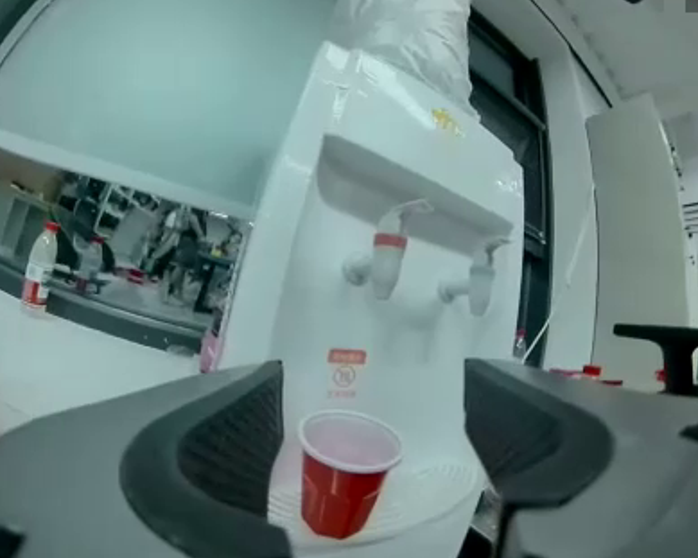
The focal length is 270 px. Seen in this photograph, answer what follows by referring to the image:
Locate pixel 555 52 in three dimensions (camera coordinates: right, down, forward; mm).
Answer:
(1532, -1637, 1228)

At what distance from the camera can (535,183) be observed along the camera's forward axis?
52.40 inches

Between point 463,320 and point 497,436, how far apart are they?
0.235 metres

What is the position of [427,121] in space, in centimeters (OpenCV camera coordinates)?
(7.4, -15.0, 22.2)

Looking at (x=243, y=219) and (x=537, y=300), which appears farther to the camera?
(x=537, y=300)

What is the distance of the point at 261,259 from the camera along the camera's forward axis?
6.85 inches

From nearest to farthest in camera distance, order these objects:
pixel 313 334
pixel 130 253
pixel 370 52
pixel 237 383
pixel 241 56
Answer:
pixel 237 383
pixel 313 334
pixel 370 52
pixel 241 56
pixel 130 253

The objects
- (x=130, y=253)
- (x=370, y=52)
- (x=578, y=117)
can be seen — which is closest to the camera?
(x=370, y=52)

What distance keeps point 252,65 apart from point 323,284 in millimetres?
941

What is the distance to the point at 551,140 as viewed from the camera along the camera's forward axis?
128.4 cm

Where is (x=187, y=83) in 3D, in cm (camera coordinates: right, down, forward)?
(-53.5, -59.4, 66.1)

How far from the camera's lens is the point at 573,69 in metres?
1.128

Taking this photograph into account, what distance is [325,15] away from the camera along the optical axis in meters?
0.819

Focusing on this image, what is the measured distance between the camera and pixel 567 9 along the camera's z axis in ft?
3.349

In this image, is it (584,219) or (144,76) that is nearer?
(144,76)

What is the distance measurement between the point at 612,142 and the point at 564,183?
1.196ft

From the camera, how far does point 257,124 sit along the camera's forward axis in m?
0.762

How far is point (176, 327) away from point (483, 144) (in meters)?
0.808

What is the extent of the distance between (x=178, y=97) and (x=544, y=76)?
7.476 feet

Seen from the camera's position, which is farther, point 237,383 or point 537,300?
point 537,300

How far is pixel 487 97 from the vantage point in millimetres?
1194

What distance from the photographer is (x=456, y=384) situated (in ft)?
0.942

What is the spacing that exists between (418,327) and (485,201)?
0.491ft
